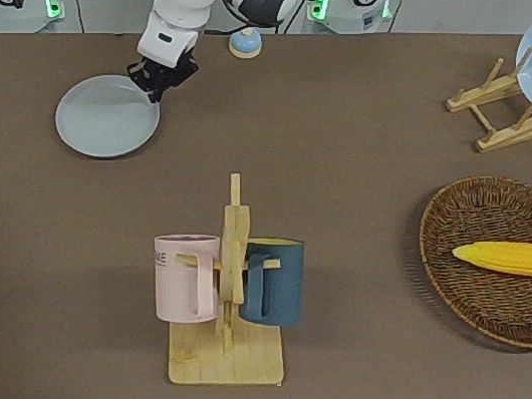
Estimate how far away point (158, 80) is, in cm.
106.2
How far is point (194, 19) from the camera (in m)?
0.920
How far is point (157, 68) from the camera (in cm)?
104.0
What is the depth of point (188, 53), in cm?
100.2
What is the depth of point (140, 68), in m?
1.035
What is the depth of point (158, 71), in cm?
104.0
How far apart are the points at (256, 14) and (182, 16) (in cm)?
11.1
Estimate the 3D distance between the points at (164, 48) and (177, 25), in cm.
4.0
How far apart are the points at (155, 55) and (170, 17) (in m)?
0.061
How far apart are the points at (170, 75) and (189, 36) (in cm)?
13.6
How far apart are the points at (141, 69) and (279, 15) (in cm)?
25.4
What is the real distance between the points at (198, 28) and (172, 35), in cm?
4.2
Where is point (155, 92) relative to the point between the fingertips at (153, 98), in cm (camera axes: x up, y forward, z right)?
0.8, -3.4, 0.6
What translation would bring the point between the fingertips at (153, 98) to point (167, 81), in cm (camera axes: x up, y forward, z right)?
2.5, -6.0, 2.9
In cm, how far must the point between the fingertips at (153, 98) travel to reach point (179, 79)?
7.2
